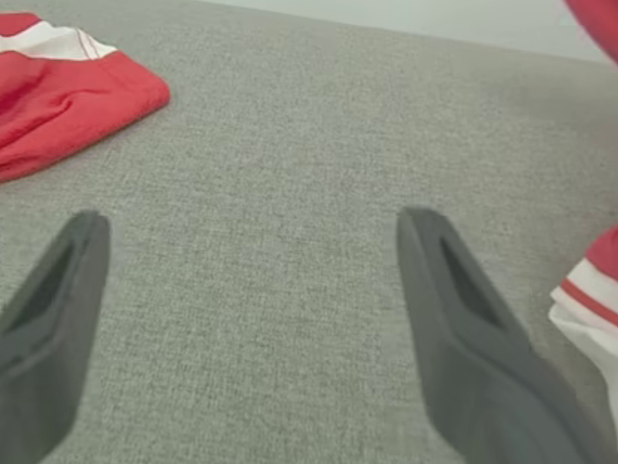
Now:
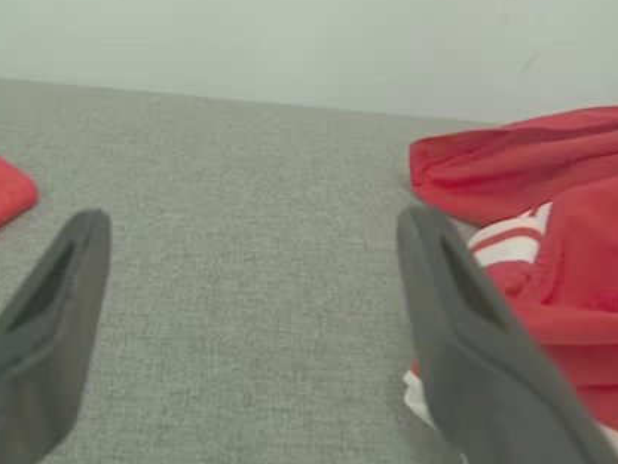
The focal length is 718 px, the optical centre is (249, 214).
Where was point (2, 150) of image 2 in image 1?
[131, 52]
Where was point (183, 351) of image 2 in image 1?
[320, 253]
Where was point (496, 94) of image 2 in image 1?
out of view
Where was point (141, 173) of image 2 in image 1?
[270, 83]
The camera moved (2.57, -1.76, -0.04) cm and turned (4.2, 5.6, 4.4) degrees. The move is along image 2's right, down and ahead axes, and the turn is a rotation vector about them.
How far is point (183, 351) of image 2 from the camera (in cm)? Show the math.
Same point in image 1: (320, 253)
Lens distortion: small
With the camera's turn undone = (320, 253) rotated by (-4.2, -5.6, -4.4) degrees = (255, 303)
Shift in x = 255 - 183 = 72 px
Pixels from centre = 255 - 249 = 6 px
Depth = (focal length · move right - pixels from centre · move ahead) / shift = (718 · 2.57 - 6 · (-0.04)) / 72 = (1845.26 - (-0.24)) / 72 = 1845.5 / 72 = 25.6 cm
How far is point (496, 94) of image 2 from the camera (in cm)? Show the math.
Same point in image 1: out of view, so can't triangulate
Depth ≈ 65.2 cm
